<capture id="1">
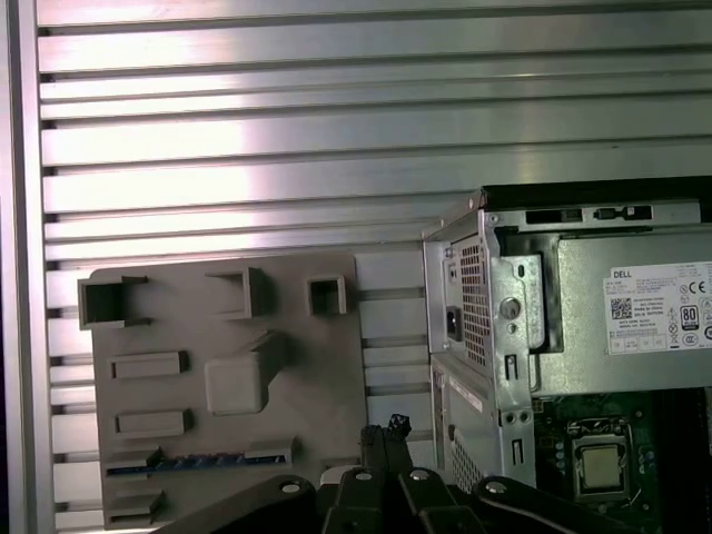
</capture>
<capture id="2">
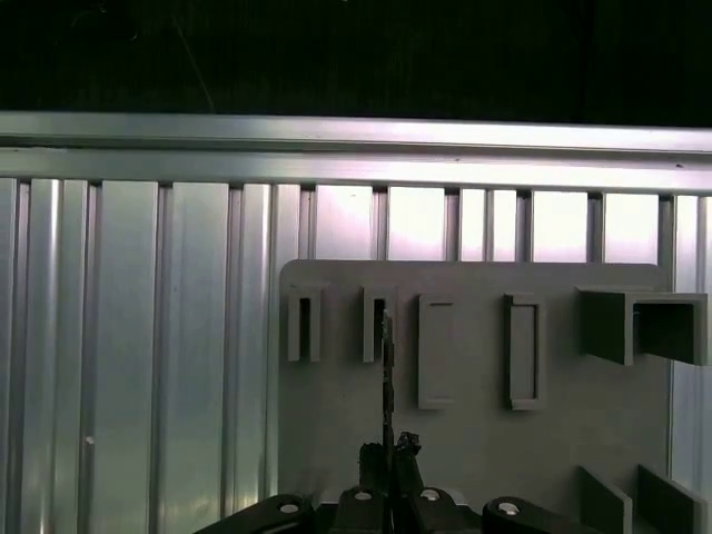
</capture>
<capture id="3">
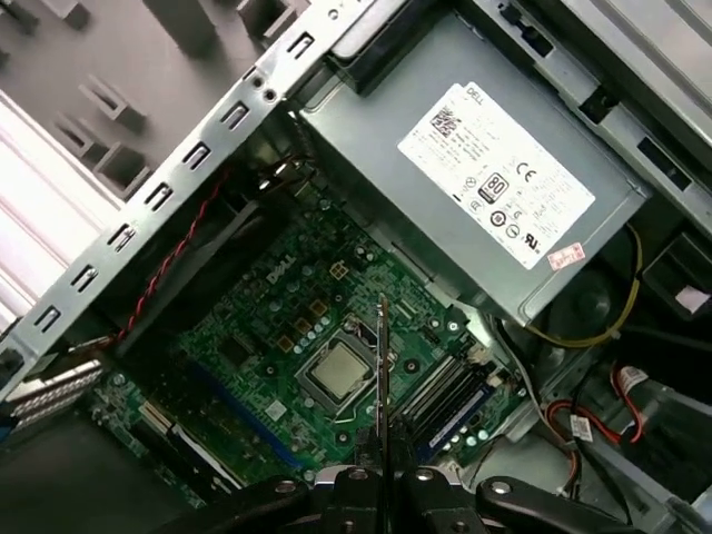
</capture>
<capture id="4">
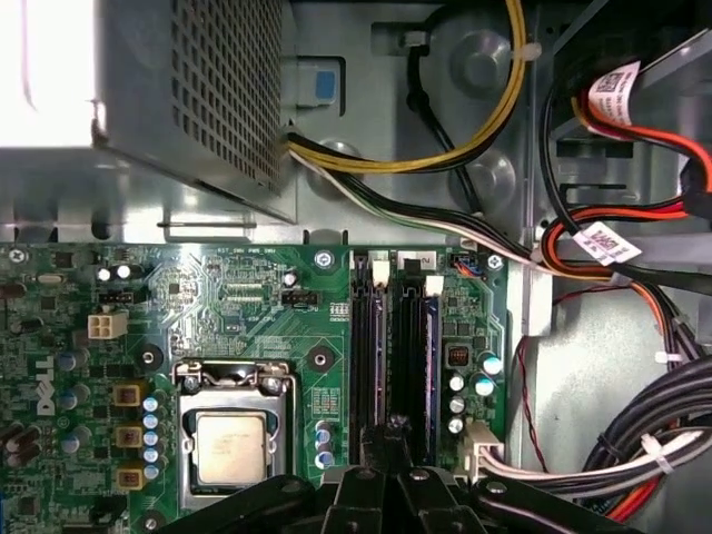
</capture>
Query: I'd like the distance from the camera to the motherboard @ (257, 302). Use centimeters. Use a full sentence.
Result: From the viewpoint of this photo, the motherboard @ (257, 302) is 19.0 cm away.
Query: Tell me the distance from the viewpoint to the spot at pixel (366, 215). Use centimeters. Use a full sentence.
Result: The range from the camera to the spot at pixel (366, 215) is 19.6 cm.
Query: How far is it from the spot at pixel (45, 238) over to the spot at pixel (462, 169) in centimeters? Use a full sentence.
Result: The straight-line distance between the spot at pixel (45, 238) and the spot at pixel (462, 169) is 18.7 cm.
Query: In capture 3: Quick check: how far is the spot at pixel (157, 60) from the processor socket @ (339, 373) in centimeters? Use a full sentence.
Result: Between the spot at pixel (157, 60) and the processor socket @ (339, 373), the distance is 27.5 cm.
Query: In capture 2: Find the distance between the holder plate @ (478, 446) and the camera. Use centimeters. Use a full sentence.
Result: In camera coordinates, the holder plate @ (478, 446) has a depth of 23.4 cm.
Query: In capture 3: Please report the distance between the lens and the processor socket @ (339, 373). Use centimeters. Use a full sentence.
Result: Looking through the camera, the processor socket @ (339, 373) is about 32.6 cm away.
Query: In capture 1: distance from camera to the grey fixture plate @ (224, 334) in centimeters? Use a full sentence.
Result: The distance between the lens and the grey fixture plate @ (224, 334) is 35.8 cm.
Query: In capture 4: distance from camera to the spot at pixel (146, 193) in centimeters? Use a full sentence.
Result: In camera coordinates, the spot at pixel (146, 193) has a depth of 8.9 cm.
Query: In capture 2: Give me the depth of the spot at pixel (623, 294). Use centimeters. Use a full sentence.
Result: From the lens, the spot at pixel (623, 294) is about 19.7 cm away.
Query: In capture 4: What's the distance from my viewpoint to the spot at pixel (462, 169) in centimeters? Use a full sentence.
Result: The z-distance from the camera to the spot at pixel (462, 169) is 19.4 cm.
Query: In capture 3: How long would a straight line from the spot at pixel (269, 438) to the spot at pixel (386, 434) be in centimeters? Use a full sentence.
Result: Measured point to point, the spot at pixel (269, 438) and the spot at pixel (386, 434) are 20.1 cm apart.
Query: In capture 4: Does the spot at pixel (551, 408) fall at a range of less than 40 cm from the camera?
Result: Yes.
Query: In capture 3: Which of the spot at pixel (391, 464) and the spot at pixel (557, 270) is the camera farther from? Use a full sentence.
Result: Comparing the spot at pixel (557, 270) and the spot at pixel (391, 464), the more distant object is the spot at pixel (557, 270).
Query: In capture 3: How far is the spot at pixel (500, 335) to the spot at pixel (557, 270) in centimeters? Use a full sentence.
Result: The spot at pixel (557, 270) lies at a distance from the spot at pixel (500, 335) of about 15.1 cm.
